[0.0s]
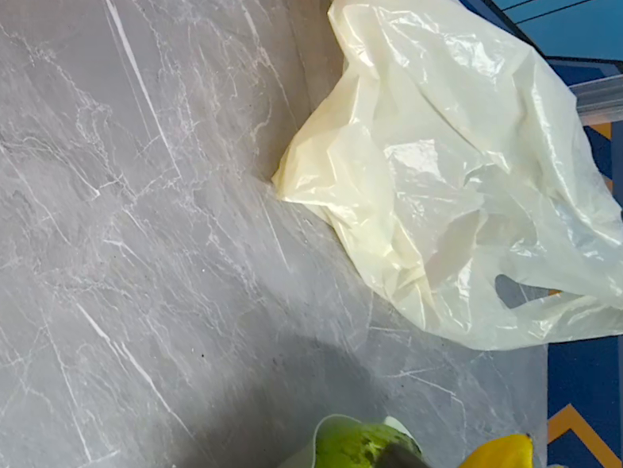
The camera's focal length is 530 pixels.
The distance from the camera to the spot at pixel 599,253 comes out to 57.4 cm.
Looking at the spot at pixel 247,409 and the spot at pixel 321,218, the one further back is the spot at pixel 321,218.
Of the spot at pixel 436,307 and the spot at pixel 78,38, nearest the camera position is the spot at pixel 78,38.
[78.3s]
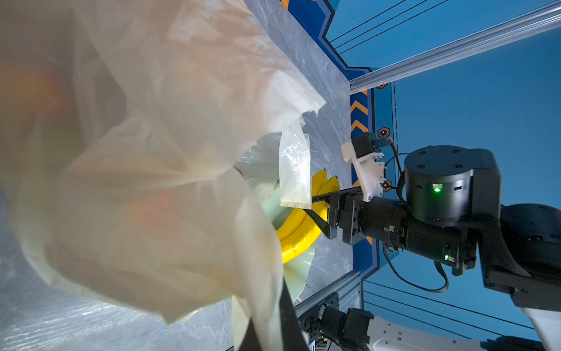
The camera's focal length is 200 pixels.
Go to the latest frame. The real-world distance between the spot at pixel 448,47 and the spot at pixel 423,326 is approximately 85.6 cm.
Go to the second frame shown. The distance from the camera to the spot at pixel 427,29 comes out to 60.0 cm.
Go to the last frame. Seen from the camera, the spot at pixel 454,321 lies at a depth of 59.4 cm.
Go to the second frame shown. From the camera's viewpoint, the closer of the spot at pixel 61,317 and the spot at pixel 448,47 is the spot at pixel 61,317.
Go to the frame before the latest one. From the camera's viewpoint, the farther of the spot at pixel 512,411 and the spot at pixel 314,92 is the spot at pixel 512,411.
